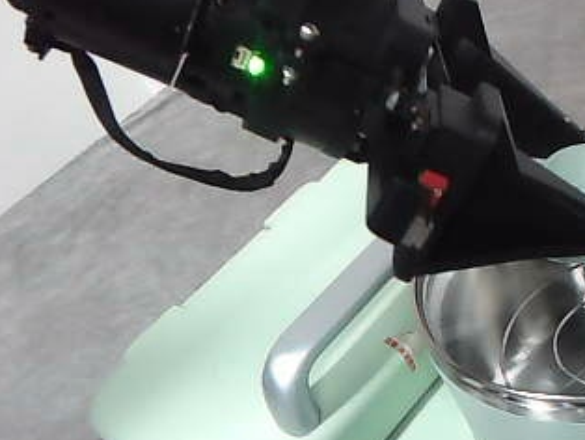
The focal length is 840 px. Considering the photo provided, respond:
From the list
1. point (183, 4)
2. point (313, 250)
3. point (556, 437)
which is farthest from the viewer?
point (313, 250)

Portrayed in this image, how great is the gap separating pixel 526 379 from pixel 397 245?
0.107 metres

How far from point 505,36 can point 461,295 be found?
48.6 cm

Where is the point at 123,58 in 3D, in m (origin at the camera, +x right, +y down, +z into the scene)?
(-0.051, -0.050, 0.277)

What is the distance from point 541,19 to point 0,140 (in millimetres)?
890

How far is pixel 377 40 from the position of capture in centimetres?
26.3

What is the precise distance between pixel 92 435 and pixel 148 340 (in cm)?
13.5

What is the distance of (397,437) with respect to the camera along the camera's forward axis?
408 millimetres

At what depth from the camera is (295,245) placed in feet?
1.673

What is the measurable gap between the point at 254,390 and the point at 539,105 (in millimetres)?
204

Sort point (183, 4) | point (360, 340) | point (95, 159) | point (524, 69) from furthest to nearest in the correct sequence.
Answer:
point (95, 159)
point (524, 69)
point (360, 340)
point (183, 4)

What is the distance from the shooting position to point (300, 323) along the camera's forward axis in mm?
396

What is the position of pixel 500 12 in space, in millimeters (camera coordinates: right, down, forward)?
(204, -205, 828)

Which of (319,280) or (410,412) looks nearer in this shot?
(410,412)

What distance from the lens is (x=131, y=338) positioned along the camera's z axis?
26.25 inches

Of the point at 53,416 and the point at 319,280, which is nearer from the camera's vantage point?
the point at 319,280

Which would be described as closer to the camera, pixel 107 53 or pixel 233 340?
pixel 107 53

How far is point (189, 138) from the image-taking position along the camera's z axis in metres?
0.891

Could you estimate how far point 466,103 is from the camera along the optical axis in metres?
0.270

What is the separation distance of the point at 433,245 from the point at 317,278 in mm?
192

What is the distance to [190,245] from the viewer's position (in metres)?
0.733

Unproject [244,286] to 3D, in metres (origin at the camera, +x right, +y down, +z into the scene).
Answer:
(-0.028, 0.039, 0.500)

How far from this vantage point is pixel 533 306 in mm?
364
